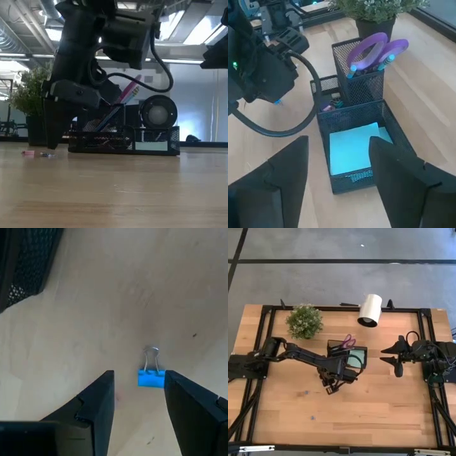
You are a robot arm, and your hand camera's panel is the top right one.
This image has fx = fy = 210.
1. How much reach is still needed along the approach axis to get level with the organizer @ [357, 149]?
161 millimeters
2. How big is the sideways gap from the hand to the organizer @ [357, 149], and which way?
40 millimeters right
